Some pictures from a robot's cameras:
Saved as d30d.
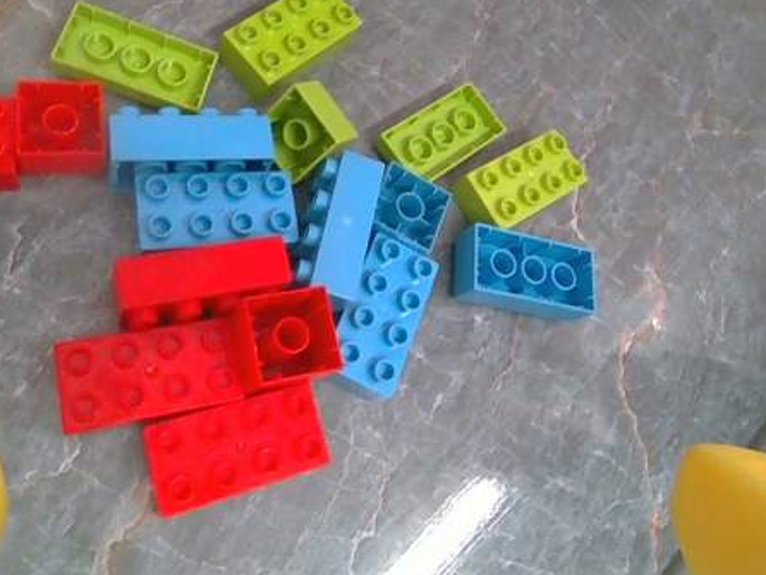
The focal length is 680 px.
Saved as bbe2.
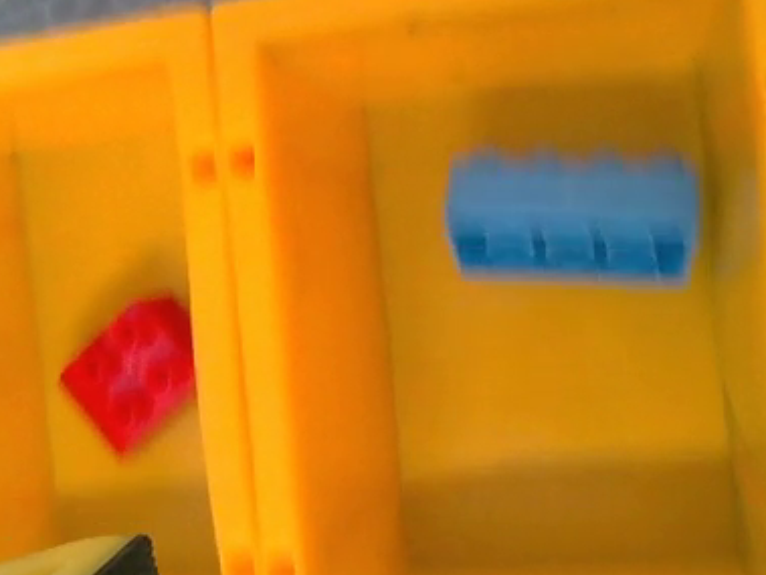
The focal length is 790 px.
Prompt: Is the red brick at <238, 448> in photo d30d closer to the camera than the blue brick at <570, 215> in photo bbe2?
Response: Nope.

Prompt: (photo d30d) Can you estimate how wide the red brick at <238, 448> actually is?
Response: 31 mm.

